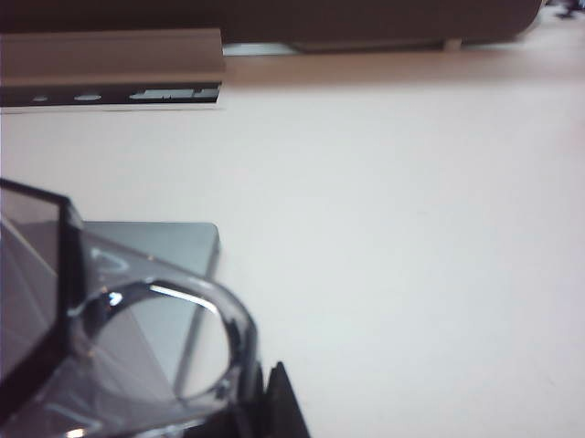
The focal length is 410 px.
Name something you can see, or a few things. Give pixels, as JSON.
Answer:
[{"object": "cup", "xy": [118, 347]}]

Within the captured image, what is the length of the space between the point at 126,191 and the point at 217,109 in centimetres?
16.0

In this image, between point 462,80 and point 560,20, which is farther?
point 560,20

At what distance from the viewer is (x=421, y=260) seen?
0.312 metres

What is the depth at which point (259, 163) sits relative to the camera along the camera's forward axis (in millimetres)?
408

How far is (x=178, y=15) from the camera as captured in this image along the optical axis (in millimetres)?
537

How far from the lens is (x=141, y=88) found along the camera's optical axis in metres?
0.536

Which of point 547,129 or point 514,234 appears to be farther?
point 547,129

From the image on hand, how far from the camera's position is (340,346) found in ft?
0.860

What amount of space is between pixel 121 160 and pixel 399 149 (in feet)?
0.920

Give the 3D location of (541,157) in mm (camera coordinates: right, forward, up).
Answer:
(236, 404, 58)

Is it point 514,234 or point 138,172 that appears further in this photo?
point 138,172

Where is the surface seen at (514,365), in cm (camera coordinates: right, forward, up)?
(13.0, 25.0, -8.9)

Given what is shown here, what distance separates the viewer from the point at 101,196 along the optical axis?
1.234 ft

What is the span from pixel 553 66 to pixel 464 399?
505 mm

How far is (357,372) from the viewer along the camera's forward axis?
0.817ft

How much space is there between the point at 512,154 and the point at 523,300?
18.1cm

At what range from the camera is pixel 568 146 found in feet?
1.369
